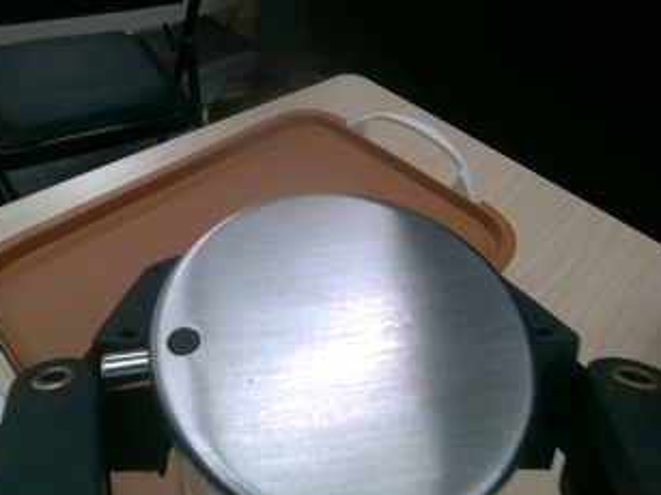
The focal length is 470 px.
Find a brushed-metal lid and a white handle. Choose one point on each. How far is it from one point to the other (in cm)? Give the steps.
Brushed-metal lid: at (343, 362), depth ≈ 7.0 cm
White handle: at (358, 123), depth ≈ 31.7 cm
Offset in the image plane ≈ 11.8 cm
Depth offset = 31.7 − 7.0 = 24.7 cm
Total distance = √(offset in the image plane² + depth offset²) = √(11.8² + 24.7²) = 27.4 cm
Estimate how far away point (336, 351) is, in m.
0.071
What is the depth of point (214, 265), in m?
0.081
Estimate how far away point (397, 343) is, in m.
0.072
